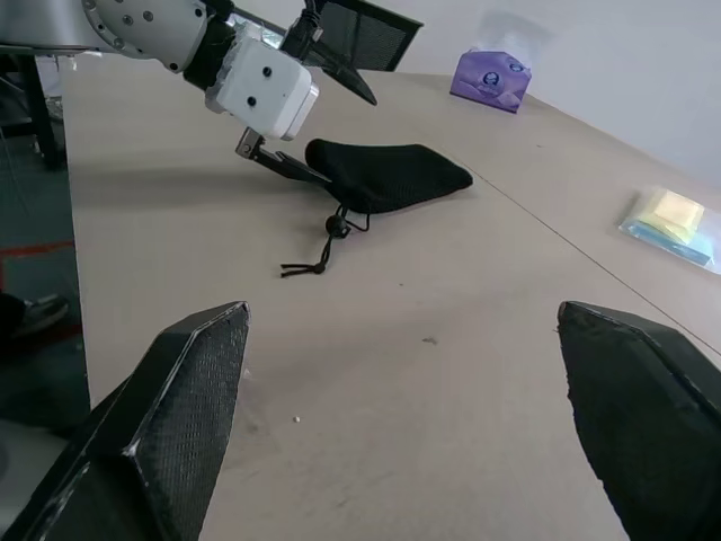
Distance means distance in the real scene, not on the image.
(1) how far is it the spot at column 223, row 364 to the spot at column 480, row 291
Solution: Approx. 26.2cm.
(2) depth from camera for the spot at column 703, row 370
Solution: Approx. 6.6cm.
(3) depth of the spot at column 223, row 364
Solution: Approx. 8.5cm.
(4) camera to the spot at column 178, row 62 distance pls
Solution: Approx. 28.1cm.
(5) How far does the camera sit from the spot at column 318, row 40?
Solution: Approx. 29.5cm.
